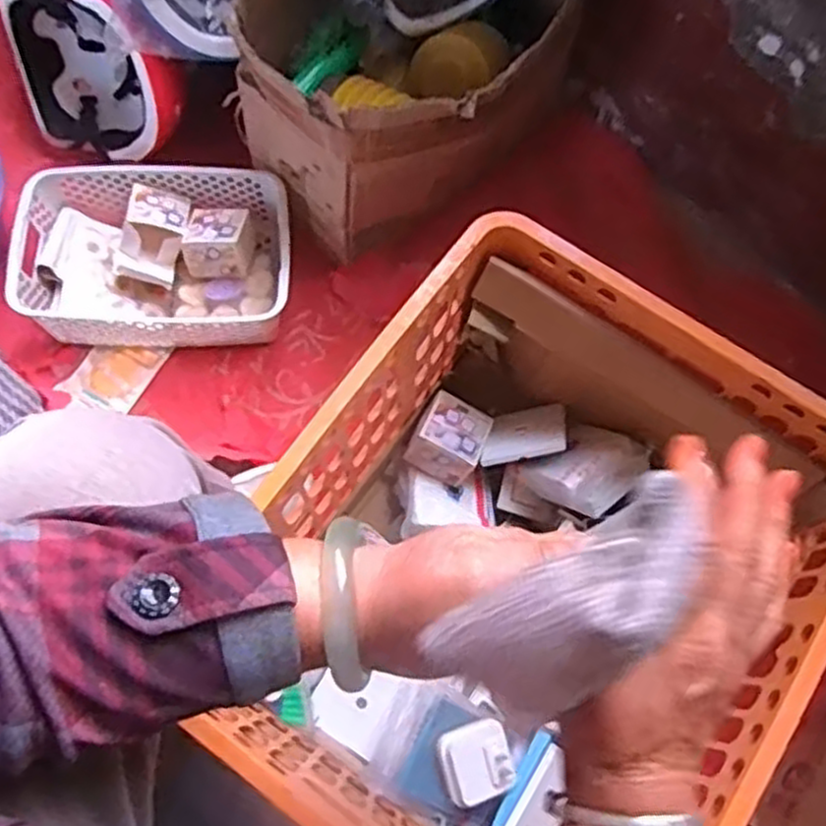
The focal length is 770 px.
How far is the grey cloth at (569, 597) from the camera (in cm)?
27.9
